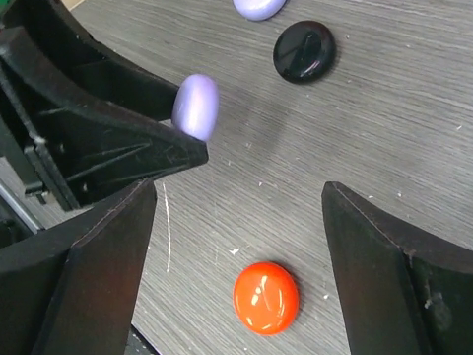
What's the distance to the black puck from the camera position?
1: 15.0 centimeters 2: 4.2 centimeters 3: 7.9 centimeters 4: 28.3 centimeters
4
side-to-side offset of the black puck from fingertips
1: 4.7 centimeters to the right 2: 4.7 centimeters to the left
1
